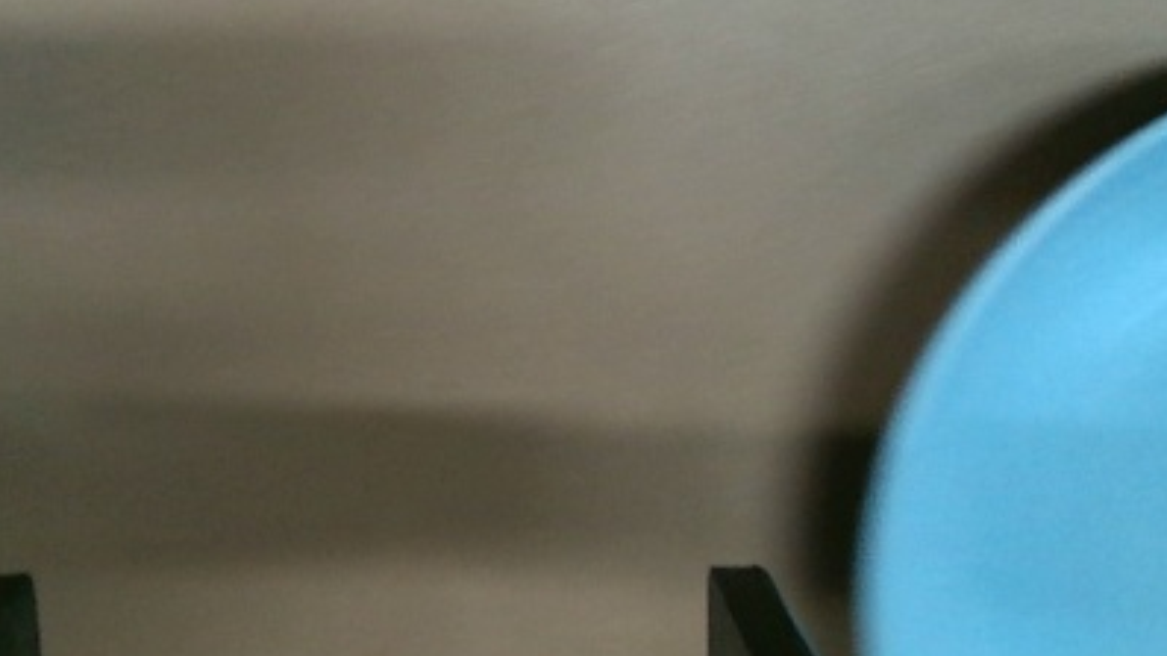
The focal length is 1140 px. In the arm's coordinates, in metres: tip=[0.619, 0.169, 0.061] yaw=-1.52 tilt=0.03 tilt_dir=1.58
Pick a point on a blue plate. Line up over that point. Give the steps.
Blue plate: pixel (1109, 492)
Spot straight below the gripper: (402, 431)
Error right in the image ≈ 0.140 m
Error up in the image ≈ -0.013 m
Image right, in the arm's axes = (cos(yaw), sin(yaw)) = (cos(-1.52), sin(-1.52)) = (0.051, -0.999)
Image up, in the arm's axes = (-sin(yaw), cos(yaw)) = (0.999, 0.051)
Move = error right × image right + error up × image up = 0.140 × (0.051, -0.999) + (-0.013) × (0.999, 0.051) = (-0.006, -0.141) m
New position = tip + move = (0.619, 0.169) + (-0.006, -0.141) = (0.613, 0.028) m
Distance to move = √((-0.006)² + (-0.141)²) = 0.141 m
Lined up before the move (within 0.02 m)? 0.141 ≥ 0.02, so no
